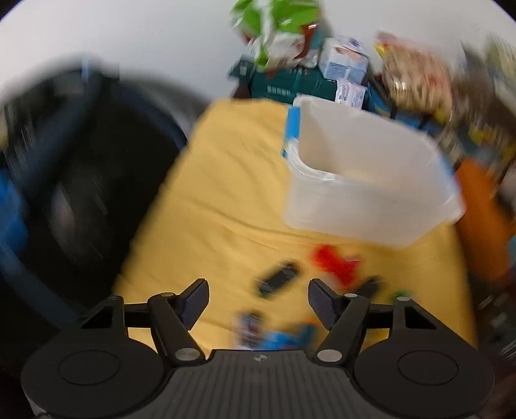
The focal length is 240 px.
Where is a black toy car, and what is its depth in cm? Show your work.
Position in the image: (277, 278)
Opposite edges: (257, 293), (297, 265)
Span in the image = sqrt((297 - 257)^2 + (293 - 265)^2) = 49 px
True span ≈ 8.0 cm
Depth = focal length * true span / span in the image = 240 * 8.0 / 49 = 39.2 cm
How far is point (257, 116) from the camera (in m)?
0.591
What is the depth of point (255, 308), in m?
0.348
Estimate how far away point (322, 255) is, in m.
0.391
